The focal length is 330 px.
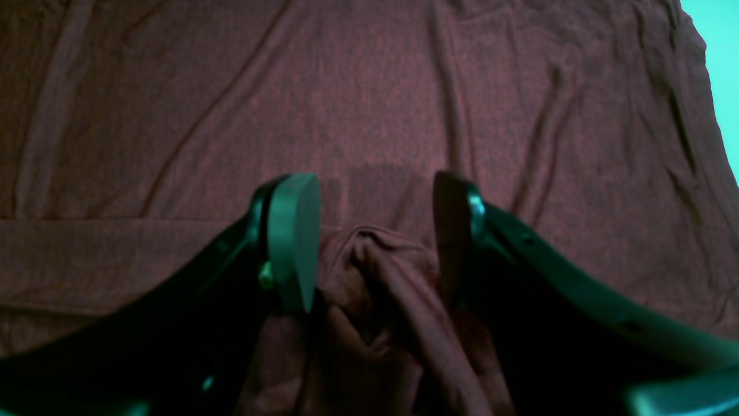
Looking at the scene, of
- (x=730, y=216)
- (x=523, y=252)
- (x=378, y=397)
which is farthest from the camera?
(x=730, y=216)

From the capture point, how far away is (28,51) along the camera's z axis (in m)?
0.183

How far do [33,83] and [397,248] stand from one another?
8.61 inches

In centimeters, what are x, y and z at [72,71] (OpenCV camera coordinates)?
(-16.7, -7.7, 18.2)

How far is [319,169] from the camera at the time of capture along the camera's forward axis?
17.4 centimetres

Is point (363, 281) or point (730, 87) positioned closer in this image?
point (363, 281)

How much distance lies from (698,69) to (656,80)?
0.107 feet

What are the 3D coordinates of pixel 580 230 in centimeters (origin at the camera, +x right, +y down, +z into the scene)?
(11.0, 1.2, 16.9)

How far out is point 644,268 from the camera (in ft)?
0.531

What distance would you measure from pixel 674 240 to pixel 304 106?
21.1cm

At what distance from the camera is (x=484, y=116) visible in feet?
0.623

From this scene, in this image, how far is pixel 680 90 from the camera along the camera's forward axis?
0.649 feet

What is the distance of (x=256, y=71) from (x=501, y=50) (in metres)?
0.152

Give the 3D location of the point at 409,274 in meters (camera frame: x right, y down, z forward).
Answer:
(0.017, 0.028, 0.139)

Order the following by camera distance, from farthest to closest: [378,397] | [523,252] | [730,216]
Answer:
[730,216] > [378,397] > [523,252]

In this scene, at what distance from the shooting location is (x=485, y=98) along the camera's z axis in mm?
194

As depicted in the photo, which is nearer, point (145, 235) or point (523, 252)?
point (523, 252)

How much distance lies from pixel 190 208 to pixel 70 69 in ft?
0.369

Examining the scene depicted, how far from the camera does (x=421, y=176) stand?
17.5 cm

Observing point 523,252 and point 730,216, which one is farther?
point 730,216

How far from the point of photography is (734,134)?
0.191 m

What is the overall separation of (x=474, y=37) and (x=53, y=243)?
0.259 m

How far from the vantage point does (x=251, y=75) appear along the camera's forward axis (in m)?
0.189
